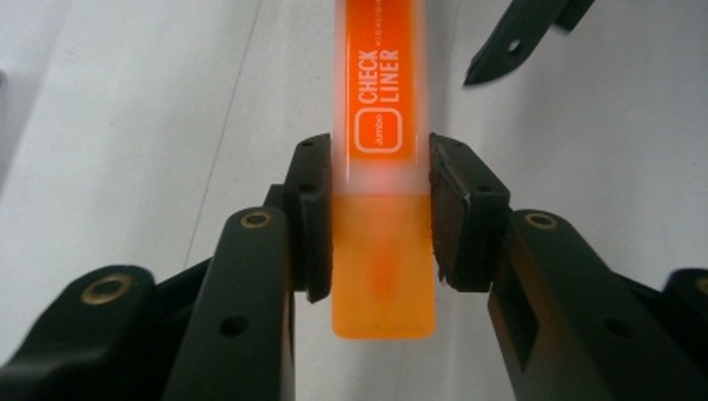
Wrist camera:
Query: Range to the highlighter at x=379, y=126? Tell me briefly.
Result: Depth: 8.8 cm.
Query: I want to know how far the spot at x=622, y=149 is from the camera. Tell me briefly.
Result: That's 14.4 cm.
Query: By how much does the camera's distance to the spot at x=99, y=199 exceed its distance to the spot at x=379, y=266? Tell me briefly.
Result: It's 7.3 cm deeper.
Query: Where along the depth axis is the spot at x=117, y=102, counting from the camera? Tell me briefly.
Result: The camera is 16.8 cm from the spot at x=117, y=102.
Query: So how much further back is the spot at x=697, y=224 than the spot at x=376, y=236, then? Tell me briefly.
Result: 5.0 cm.
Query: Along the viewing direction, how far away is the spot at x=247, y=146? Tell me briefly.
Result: The spot at x=247, y=146 sits about 15.7 cm away.
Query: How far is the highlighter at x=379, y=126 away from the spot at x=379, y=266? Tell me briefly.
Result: About 3.4 cm.
